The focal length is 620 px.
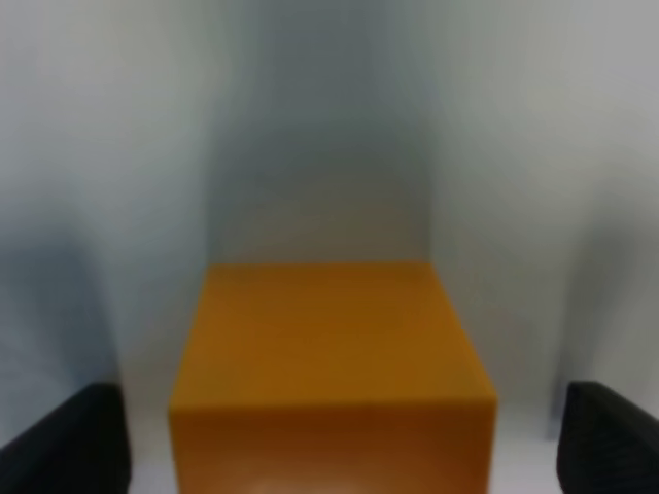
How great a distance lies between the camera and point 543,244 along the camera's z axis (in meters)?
0.113

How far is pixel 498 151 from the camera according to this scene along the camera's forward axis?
0.107 m

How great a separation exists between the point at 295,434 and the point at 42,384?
0.061 meters

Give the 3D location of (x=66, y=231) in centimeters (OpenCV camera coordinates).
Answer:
(-4.4, -0.2, 10.6)

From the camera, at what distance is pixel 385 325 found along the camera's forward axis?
0.304ft

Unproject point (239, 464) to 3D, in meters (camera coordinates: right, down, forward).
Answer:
(-0.011, 0.027, 0.078)

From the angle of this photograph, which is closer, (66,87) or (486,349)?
(66,87)

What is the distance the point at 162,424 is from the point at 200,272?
3.2cm

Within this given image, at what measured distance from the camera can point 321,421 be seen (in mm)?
77

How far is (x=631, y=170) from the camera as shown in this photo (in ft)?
0.359

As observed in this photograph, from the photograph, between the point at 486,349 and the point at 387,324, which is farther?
the point at 486,349

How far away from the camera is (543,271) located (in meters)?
0.115

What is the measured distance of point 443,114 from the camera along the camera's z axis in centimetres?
10.4

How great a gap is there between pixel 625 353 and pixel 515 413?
0.079 feet

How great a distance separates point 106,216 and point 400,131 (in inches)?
2.01

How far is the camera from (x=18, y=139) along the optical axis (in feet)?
0.331

